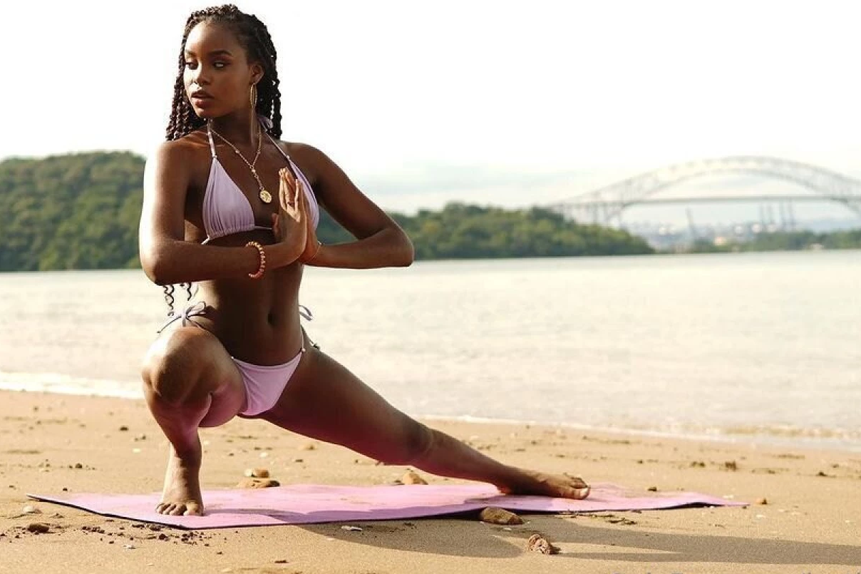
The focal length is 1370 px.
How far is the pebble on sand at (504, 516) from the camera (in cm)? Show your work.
Edges: (479, 516), (523, 521)
True span ≈ 16.3 cm
Apparent span = sqrt((523 - 479)^2 + (521 - 516)^2) = 44 px
Distance = focal length * true span / apparent span = 1370 * 16.3 / 44 = 507.5 cm
